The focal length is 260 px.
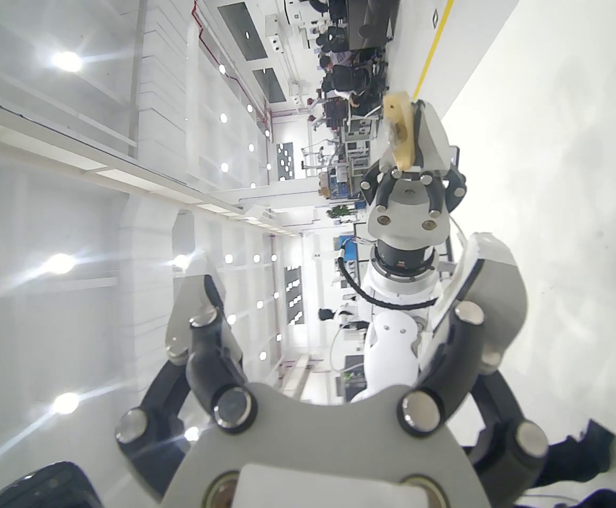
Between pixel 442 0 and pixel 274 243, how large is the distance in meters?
5.710

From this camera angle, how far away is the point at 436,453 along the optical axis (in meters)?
0.054

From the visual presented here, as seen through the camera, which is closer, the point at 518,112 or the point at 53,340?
the point at 518,112

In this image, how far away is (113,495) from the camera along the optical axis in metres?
2.968

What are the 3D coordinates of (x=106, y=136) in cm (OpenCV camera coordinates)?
(-257.5, -150.0, 311.4)

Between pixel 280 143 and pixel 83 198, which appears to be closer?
pixel 83 198

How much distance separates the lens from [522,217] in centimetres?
38.9

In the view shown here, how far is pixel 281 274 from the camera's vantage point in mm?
6873

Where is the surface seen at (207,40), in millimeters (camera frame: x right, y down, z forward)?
(-2003, -4247, 4674)

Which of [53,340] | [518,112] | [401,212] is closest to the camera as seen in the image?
[401,212]

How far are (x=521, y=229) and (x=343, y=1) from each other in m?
4.675

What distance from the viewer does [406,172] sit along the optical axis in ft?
0.663

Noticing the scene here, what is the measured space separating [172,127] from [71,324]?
2.951 m

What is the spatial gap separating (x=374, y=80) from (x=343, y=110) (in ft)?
2.829

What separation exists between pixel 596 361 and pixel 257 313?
21.348ft

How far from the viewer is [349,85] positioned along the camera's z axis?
4.124m

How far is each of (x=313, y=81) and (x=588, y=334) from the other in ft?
23.265

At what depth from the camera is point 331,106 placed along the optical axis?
4.793 metres

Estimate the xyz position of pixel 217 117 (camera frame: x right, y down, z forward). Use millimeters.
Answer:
(-1810, -2759, 4971)

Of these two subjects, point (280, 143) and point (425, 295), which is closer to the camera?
point (425, 295)

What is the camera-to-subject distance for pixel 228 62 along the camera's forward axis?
5.271 metres

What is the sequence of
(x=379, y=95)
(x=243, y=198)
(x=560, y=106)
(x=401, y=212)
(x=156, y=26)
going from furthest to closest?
(x=243, y=198), (x=379, y=95), (x=156, y=26), (x=560, y=106), (x=401, y=212)

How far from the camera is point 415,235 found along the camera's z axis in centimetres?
23.1
